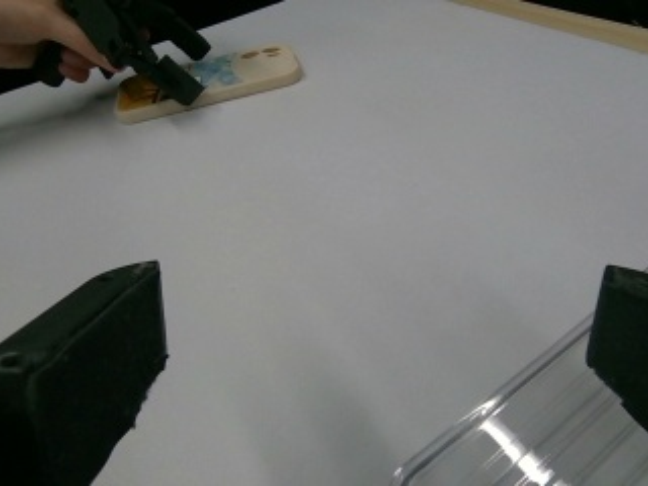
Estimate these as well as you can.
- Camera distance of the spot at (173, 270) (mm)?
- 253 mm.
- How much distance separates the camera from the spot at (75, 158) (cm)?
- 36.4 cm.
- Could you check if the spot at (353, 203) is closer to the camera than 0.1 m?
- Nope.
